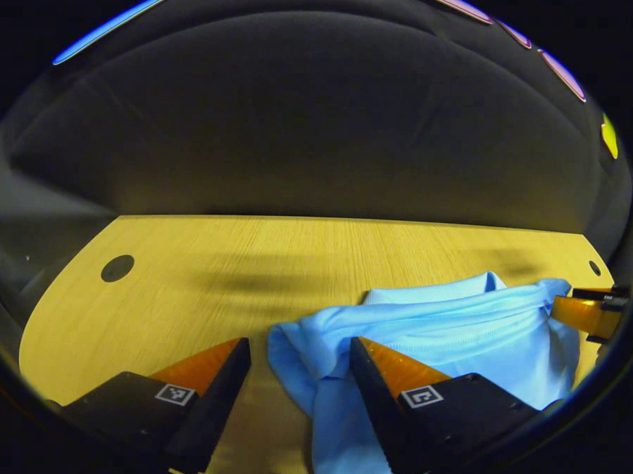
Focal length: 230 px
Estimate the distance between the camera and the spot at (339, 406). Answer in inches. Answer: 4.0
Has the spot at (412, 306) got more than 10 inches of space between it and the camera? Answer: no
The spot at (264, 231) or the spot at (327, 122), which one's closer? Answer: spot at (327, 122)
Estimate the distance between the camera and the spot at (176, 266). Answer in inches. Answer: 8.4
